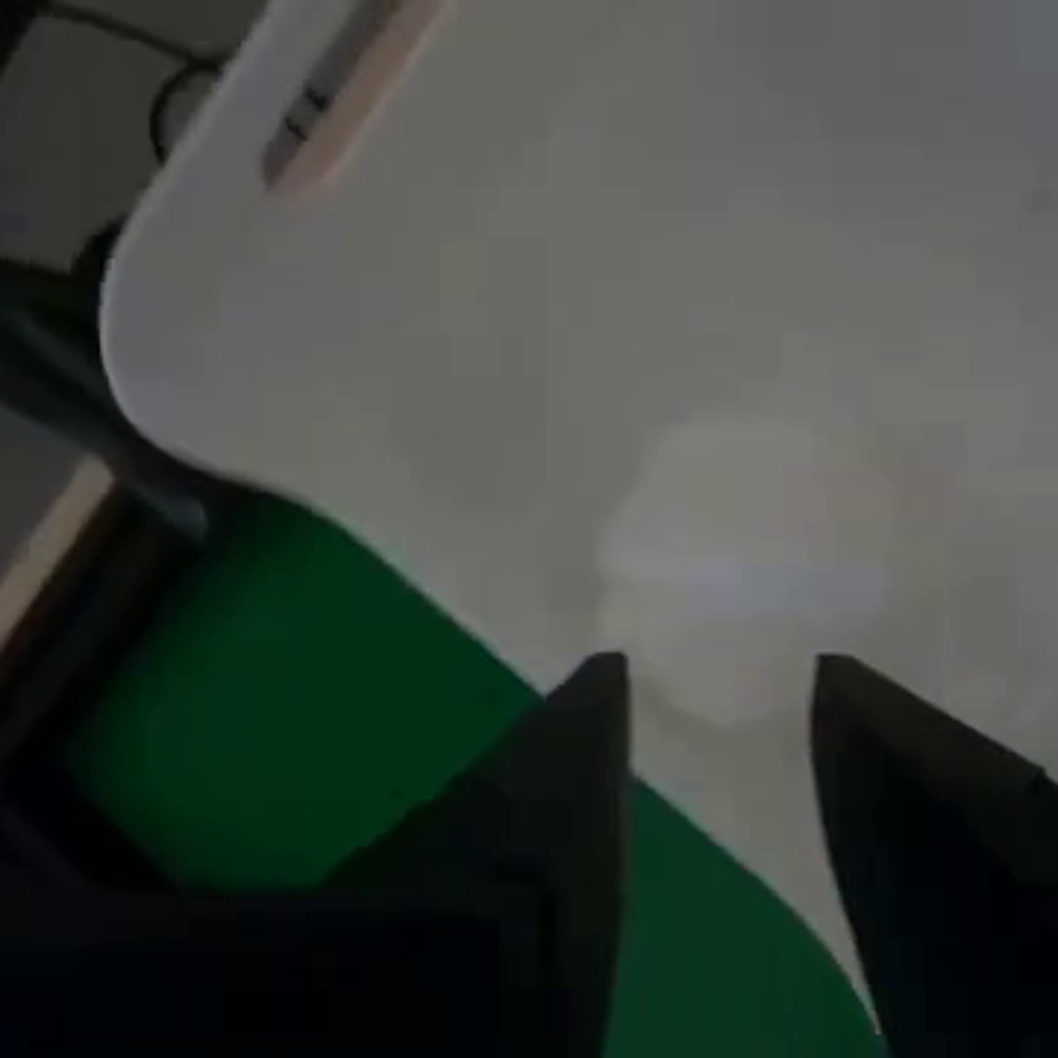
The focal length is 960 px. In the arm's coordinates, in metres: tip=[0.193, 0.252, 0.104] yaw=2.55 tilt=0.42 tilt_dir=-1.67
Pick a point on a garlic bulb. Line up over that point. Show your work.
Garlic bulb: pixel (730, 559)
Where the gripper would land: (790, 636)
Error right in the picture ≈ -0.013 m
Error up in the picture ≈ 0.017 m
Picture right, in the arm's axes = (cos(yaw), sin(yaw)) = (cos(2.55), sin(2.55)) = (-0.830, 0.558)
Picture up, in the arm's axes = (-sin(yaw), cos(yaw)) = (-0.558, -0.830)
Move = error right × picture right + error up × picture up = -0.013 × (-0.830, 0.558) + 0.017 × (-0.558, -0.830) = (0.001, -0.021) m
Target = tip + move = (0.193, 0.252) + (0.001, -0.021) = (0.194, 0.231) m
Distance to move = √(0.001² + (-0.021)²) = 0.021 m
Lined up already (within 0.02 m)? 0.021 ≥ 0.02, so no
